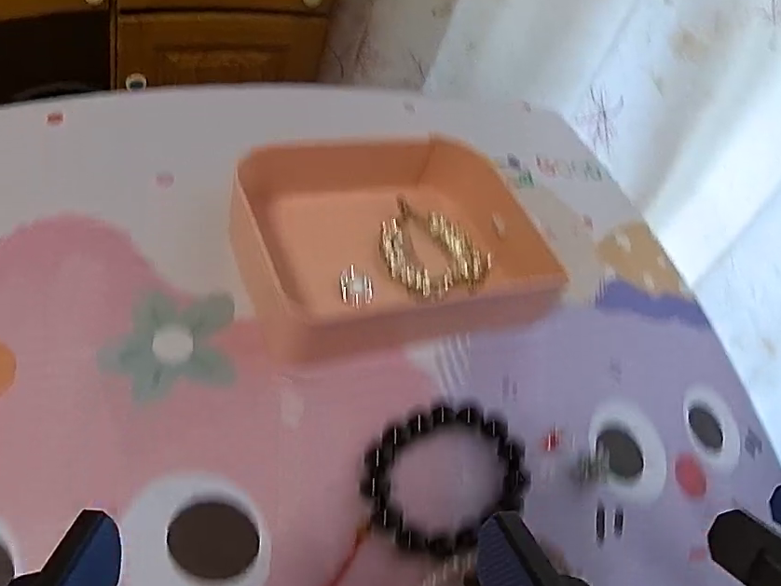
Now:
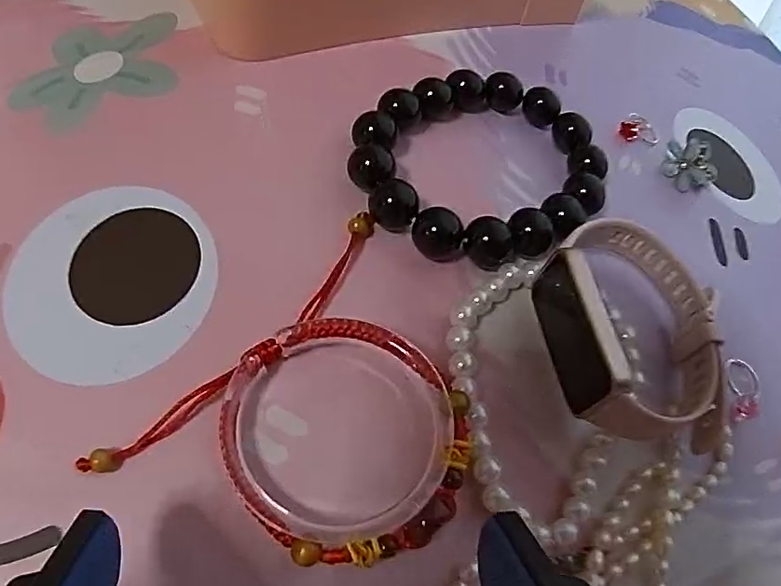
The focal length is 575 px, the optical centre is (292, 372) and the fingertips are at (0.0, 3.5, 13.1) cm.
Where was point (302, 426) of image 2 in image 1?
out of view
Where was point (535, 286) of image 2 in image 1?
[466, 577]
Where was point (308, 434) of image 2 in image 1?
out of view
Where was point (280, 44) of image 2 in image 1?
[316, 357]
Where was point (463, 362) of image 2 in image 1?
out of view
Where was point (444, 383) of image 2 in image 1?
out of view
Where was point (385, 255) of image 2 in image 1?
[377, 547]
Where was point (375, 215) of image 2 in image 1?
[373, 519]
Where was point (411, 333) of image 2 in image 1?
out of view
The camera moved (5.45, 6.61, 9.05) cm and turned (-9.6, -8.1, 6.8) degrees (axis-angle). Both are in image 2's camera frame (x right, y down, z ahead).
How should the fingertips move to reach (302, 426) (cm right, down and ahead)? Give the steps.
Match in image 1: out of view, so can't triangulate
Depth ≈ 14.7 cm
Right of the camera = (x − centre x) × depth / focal length = (302 − 292) × 14.7 / 575 = 0.3 cm
Down from the camera = (y − centre y) × depth / focal length = (426 − 372) × 14.7 / 575 = 1.4 cm
Offset = (right, down, depth) − fingertips = (0.3, 1.4, 14.7) − (0.0, 3.5, 13.1) = (0.3, -2.1, 1.6) cm
Between the fingers? no
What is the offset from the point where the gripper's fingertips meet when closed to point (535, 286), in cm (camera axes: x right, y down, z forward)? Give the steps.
Match in image 1: (466, 577)
Lens distortion: too large to triangulate
Depth ≈ 15.3 cm
Right of the camera ≈ 7.0 cm
Down from the camera ≈ -2.5 cm
Offset = (right, down, depth) − fingertips = (7.0, -2.5, 15.3) − (0.0, 3.5, 13.1) = (7.0, -6.0, 2.2) cm
Between the fingers? no
